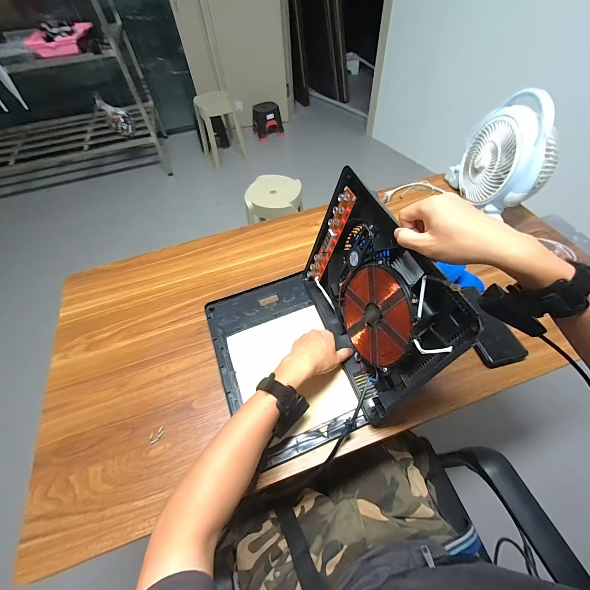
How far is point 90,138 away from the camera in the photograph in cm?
206.9

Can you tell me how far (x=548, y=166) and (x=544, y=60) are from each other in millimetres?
876

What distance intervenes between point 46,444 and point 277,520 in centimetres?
43.8

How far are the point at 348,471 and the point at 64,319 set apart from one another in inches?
27.73

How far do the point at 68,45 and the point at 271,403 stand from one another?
233.1cm

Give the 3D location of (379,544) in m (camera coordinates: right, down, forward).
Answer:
(0.152, 0.449, 0.516)

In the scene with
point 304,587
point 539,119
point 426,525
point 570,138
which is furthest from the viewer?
point 570,138

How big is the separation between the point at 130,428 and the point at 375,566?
477mm

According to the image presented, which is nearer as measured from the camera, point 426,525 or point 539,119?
point 426,525

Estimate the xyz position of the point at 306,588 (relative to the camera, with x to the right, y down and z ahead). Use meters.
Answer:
(0.019, 0.468, 0.458)

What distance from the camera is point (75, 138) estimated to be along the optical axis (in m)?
2.080

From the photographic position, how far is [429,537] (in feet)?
1.674

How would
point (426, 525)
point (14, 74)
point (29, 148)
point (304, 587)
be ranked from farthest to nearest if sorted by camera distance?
point (29, 148) > point (14, 74) > point (426, 525) > point (304, 587)

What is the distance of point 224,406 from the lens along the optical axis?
1.673 ft

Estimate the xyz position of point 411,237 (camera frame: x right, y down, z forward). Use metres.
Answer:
(0.139, -0.069, 0.343)

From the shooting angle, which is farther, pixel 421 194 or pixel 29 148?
pixel 29 148

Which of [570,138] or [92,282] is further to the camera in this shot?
[570,138]

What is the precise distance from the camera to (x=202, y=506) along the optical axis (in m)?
0.298

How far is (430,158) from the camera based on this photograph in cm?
208.4

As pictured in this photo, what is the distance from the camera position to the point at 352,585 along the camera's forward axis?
455 mm

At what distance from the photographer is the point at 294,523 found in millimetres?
548

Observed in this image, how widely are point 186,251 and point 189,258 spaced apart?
1.01 inches

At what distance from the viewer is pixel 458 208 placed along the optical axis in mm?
320
